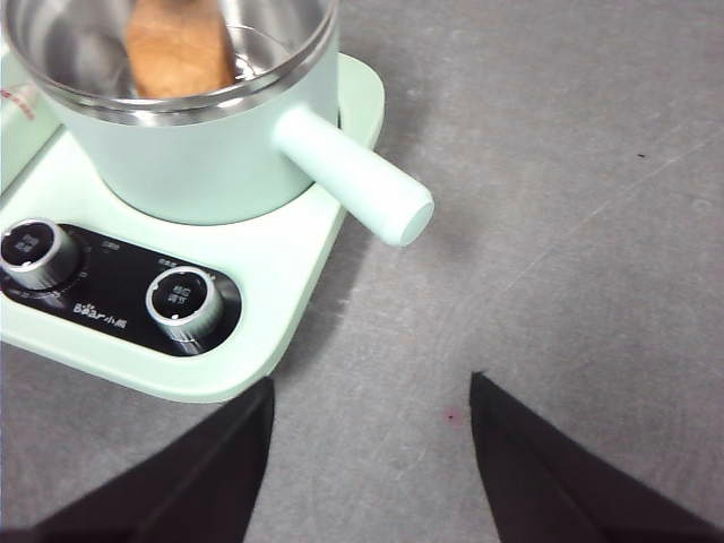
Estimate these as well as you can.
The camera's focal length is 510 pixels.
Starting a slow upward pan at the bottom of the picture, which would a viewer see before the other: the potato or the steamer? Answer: the steamer
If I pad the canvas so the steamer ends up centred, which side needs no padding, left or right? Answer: right
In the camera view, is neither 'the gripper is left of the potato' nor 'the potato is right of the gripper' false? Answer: no
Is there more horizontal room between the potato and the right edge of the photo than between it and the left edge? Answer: yes
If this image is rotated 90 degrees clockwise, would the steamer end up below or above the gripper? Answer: above
